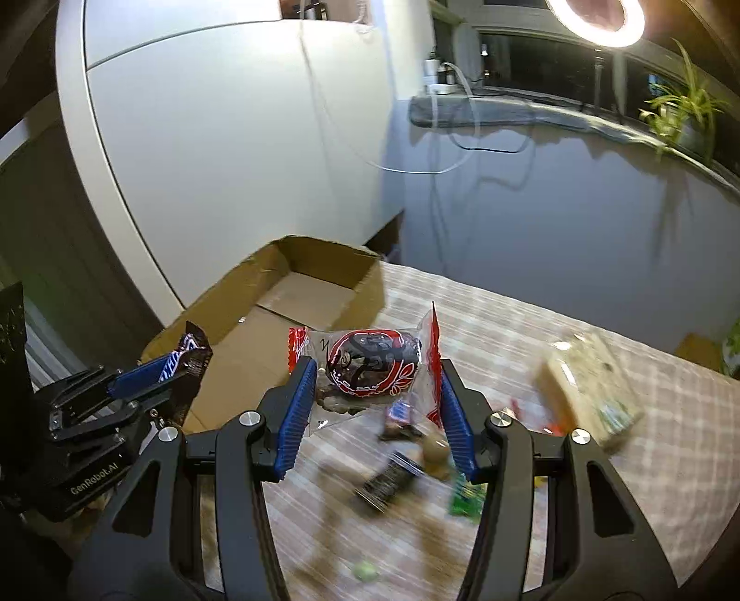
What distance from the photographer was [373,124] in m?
0.560

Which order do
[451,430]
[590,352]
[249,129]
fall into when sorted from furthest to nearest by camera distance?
[249,129] → [590,352] → [451,430]

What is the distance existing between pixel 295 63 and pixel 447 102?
1.145 ft

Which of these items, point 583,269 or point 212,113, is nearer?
point 212,113

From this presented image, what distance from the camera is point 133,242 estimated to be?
0.247 m

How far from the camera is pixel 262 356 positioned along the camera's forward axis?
295 mm

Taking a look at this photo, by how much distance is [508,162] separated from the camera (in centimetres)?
54.3

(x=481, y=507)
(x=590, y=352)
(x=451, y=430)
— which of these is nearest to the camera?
(x=451, y=430)

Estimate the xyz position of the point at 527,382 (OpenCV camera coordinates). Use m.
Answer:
(0.148, 0.085, 0.230)

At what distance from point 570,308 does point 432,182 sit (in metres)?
0.513

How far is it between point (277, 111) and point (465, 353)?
427mm

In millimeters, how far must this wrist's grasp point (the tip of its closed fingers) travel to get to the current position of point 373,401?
19

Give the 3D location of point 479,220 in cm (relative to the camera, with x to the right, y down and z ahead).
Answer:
(27.8, -18.4, 68.1)

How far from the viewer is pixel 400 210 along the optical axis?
2.564ft

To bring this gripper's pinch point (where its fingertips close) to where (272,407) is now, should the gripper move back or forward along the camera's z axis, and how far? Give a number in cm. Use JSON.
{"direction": "back", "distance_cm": 4.6}

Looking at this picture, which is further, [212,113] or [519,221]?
[519,221]

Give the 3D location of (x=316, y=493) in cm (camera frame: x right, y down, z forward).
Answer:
(-4.3, 15.9, 18.2)

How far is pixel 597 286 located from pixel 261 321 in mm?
750

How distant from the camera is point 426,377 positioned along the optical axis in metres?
0.112

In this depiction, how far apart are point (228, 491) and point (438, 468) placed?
179 mm

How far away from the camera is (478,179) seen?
0.614 metres

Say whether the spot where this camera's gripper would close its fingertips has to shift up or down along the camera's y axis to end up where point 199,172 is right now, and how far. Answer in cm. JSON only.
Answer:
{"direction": "up", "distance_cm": 19.3}

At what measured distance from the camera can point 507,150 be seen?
52.6 cm

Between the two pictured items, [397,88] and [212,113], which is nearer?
[212,113]

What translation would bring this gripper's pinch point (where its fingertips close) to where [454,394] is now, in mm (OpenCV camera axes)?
(28, -1, -37)

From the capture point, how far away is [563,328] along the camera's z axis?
26.4 cm

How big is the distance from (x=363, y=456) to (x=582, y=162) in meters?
0.650
